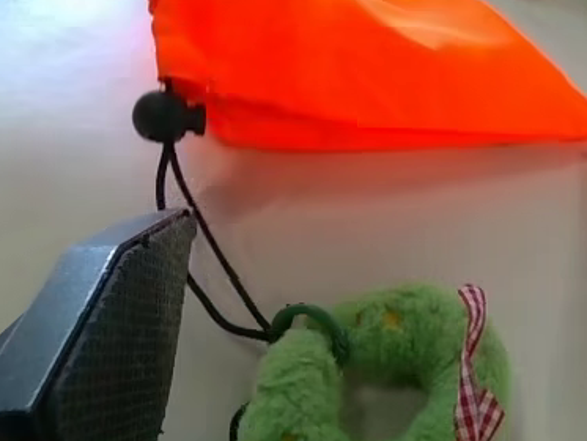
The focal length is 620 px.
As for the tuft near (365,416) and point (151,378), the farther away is the tuft near (365,416).
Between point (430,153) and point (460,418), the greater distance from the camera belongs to point (430,153).
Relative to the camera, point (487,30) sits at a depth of 26.5 centimeters.
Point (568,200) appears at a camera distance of 23.3 centimeters.
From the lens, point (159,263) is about 8.7 centimeters away.
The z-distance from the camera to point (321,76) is 21.9 centimeters.
